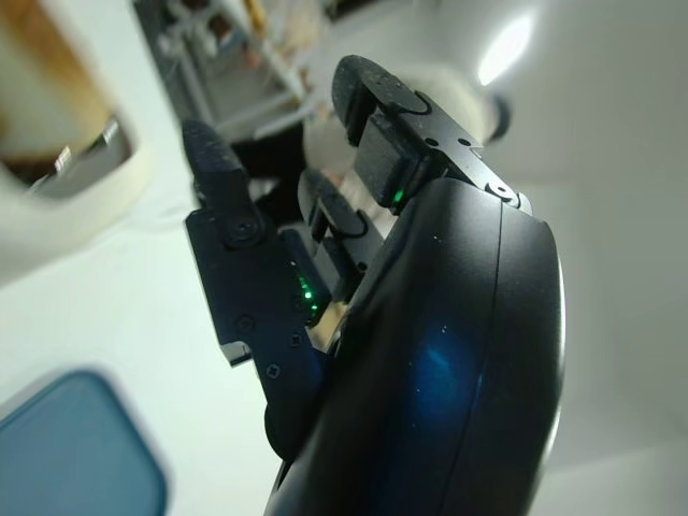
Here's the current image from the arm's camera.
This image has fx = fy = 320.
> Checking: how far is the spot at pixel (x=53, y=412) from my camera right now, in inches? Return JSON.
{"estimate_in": 9.4}
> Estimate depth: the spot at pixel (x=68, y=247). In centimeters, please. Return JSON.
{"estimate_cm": 12.7}
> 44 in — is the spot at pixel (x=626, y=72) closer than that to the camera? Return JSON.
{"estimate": false}
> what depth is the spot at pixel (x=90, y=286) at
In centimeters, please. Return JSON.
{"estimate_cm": 30.6}
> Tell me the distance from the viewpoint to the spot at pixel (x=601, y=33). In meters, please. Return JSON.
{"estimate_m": 2.343}
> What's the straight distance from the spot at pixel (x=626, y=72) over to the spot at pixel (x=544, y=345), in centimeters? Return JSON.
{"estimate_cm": 335.5}
